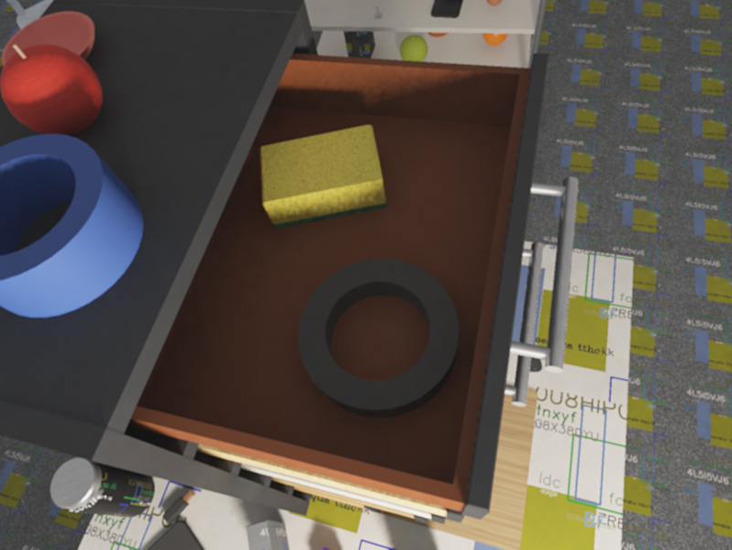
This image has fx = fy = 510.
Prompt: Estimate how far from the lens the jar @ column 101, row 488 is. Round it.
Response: The distance from the camera to the jar @ column 101, row 488 is 64cm.

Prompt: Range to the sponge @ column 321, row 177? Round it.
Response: Looking through the camera, the sponge @ column 321, row 177 is about 42cm away.

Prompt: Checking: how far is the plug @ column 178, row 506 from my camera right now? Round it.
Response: The camera is separated from the plug @ column 178, row 506 by 73cm.

